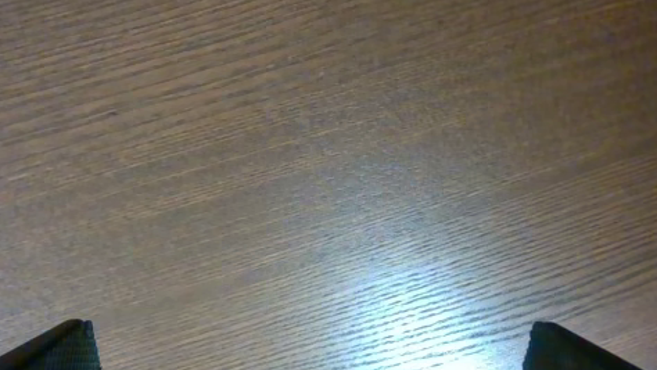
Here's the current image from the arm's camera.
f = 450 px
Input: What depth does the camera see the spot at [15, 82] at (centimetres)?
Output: 18.3 cm
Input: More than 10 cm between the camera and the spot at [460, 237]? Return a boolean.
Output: True
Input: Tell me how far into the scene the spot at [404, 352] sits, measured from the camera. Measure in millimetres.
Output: 254 mm
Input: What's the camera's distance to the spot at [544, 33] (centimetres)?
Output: 22.3 cm
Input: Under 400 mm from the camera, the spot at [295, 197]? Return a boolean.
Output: True
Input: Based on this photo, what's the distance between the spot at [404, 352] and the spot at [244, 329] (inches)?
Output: 3.6 in
